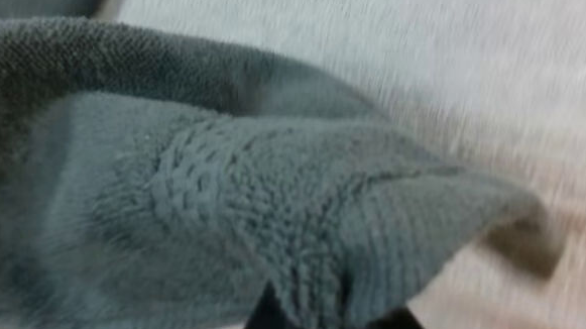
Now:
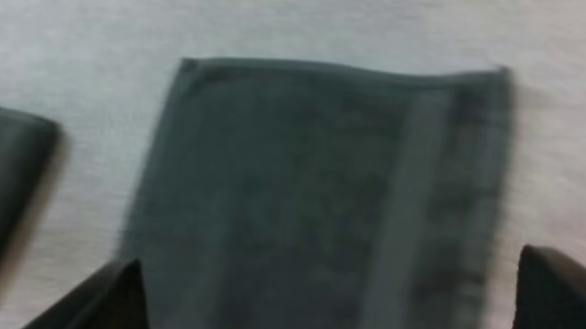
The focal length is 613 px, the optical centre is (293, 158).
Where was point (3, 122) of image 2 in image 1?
out of view
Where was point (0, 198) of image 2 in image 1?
[64, 3]
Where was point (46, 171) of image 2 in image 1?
out of view
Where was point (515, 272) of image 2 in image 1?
out of view
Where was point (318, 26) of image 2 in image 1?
out of view
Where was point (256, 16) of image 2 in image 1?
out of view
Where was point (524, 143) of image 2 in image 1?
out of view
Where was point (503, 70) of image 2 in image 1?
out of view
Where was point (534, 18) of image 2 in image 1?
out of view
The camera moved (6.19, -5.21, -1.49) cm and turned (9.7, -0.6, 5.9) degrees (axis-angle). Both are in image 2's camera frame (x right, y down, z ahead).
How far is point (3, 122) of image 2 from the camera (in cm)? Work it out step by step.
Same point in image 1: out of view, so can't triangulate
Depth by eye ~ 55.4 cm
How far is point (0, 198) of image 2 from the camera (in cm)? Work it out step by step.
Same point in image 1: (64, 3)
Lens distortion: small
Corrected for the turn = (64, 3) rotated by (-9.7, 0.6, -5.9) degrees = (68, 133)
Parallax in x = 68 - 0 = 68 px
Pixels from centre = 68 - 293 = -225 px
Depth = (focal length * move right - pixels from centre * move ahead) / parallax = (613 * 6.19 - (-225) * (-1.49)) / 68 = (3794.47 - 335.25) / 68 = 3459.22 / 68 = 50.9 cm
